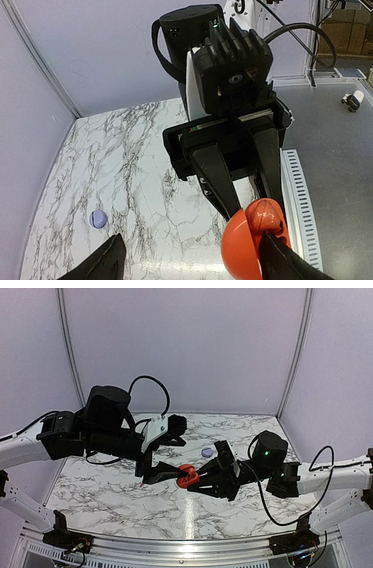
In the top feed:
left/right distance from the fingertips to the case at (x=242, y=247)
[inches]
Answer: 1 in to the right
